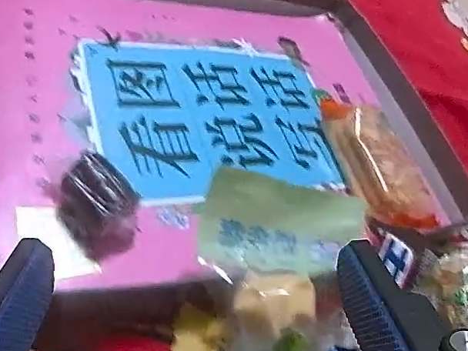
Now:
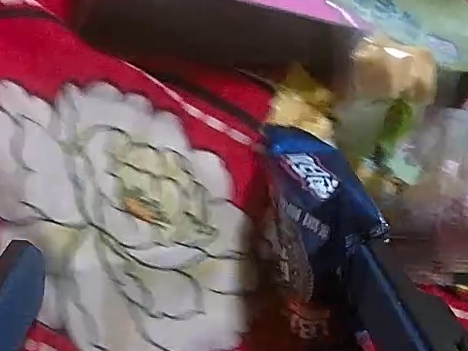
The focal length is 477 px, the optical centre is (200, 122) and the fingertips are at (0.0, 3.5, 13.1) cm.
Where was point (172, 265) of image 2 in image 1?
out of view
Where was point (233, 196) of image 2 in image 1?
out of view
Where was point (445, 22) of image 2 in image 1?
[322, 224]
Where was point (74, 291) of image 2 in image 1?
out of view
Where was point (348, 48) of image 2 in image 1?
[226, 293]
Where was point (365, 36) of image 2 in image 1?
[238, 283]
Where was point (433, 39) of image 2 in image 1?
[313, 246]
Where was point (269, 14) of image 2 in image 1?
[141, 291]
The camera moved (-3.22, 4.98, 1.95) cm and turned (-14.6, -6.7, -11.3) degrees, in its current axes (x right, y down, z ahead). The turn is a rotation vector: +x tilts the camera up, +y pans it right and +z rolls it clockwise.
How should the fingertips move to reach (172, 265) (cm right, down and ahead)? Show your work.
In image 1: out of view, so can't triangulate
Depth by eye ≈ 13.5 cm
Right of the camera ≈ -0.8 cm
Down from the camera ≈ 4.2 cm
From the fingertips = (right, down, depth) - fingertips = (-0.8, 4.2, 13.5) - (0.0, 3.5, 13.1) = (-0.8, 0.7, 0.4) cm
Is that point where the fingertips would close? yes
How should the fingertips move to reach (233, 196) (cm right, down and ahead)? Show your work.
In image 1: out of view, so can't triangulate
Depth by eye ≈ 15.3 cm
Right of the camera = (x - centre x) · depth / focal length = (233 - 200) · 15.3 / 477 = 1.1 cm
Down from the camera = (y - centre y) · depth / focal length = (196 - 122) · 15.3 / 477 = 2.4 cm
From the fingertips = (right, down, depth) - fingertips = (1.1, 2.4, 15.3) - (0.0, 3.5, 13.1) = (1.1, -1.1, 2.2) cm
Is that point where the fingertips would close? no
